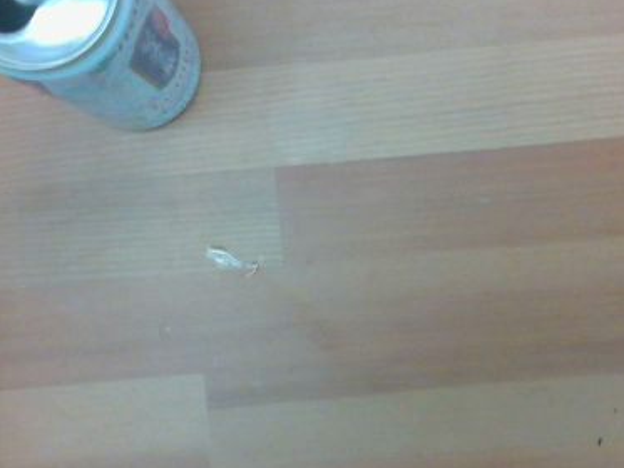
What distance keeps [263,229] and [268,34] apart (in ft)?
0.28

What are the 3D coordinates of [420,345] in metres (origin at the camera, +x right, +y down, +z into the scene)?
(0.046, 0.048, 0.431)

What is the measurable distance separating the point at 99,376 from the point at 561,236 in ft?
0.68

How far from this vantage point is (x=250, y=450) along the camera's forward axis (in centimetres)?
43.1

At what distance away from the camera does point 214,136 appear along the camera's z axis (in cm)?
44.0

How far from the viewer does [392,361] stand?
43.1 centimetres

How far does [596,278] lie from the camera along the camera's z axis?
1.405ft

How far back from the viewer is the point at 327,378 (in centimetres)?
43.2

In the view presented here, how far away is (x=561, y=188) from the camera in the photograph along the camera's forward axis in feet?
1.41

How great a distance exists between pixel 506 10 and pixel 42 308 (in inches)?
9.31

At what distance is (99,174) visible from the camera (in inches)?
17.44

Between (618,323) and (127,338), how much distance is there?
20.9 cm

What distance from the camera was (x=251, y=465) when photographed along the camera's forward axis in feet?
1.41

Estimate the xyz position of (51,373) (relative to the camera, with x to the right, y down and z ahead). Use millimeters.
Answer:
(-111, 60, 439)

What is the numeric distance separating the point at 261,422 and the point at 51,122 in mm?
158

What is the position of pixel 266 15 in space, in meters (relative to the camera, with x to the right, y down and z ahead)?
(-0.019, -0.094, 0.442)

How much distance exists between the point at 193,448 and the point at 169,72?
158mm

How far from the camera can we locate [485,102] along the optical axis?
43.4 cm
